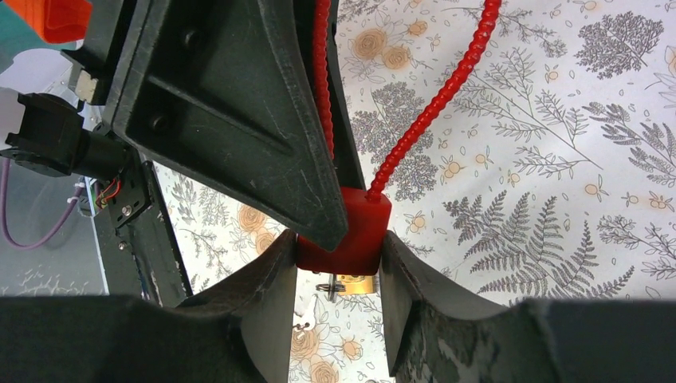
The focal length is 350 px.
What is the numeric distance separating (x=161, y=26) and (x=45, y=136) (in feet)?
1.385

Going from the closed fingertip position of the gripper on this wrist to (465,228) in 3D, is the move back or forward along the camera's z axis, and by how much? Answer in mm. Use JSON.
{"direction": "forward", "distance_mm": 156}

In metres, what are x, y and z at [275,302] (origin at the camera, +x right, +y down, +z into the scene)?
(-0.017, 0.028, 0.091)

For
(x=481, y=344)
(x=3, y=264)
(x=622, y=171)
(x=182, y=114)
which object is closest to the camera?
(x=481, y=344)

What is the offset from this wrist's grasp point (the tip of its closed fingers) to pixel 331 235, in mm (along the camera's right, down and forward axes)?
(-3, -4, -31)

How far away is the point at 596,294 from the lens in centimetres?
25.7

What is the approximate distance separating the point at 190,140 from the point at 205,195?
343mm

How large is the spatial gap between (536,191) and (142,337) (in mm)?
314

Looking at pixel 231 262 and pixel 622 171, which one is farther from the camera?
pixel 231 262

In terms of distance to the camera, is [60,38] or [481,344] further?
[60,38]

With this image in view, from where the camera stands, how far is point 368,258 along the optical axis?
0.133 metres

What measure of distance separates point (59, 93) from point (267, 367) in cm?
80.5

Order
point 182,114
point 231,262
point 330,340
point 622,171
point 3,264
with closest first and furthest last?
point 182,114
point 622,171
point 330,340
point 231,262
point 3,264

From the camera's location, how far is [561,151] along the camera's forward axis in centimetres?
28.9

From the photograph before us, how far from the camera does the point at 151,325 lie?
38mm

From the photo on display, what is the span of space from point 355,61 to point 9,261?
0.666 meters

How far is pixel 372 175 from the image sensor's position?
35.2cm

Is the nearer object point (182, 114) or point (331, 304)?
point (182, 114)

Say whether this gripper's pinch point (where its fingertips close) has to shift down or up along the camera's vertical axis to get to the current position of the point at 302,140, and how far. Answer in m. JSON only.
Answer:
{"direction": "up", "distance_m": 0.036}

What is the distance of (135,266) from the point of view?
45.5 centimetres

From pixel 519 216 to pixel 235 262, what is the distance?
298 mm

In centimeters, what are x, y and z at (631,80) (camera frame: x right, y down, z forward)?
(23.9, -9.4, 28.1)

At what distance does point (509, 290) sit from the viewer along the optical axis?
11.04 inches

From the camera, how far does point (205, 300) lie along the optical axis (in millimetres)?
74

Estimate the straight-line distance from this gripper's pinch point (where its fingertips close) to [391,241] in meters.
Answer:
0.030

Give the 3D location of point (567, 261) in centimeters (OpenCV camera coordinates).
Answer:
(17.8, 5.2, 26.9)

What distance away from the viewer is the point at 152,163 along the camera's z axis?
0.502 meters
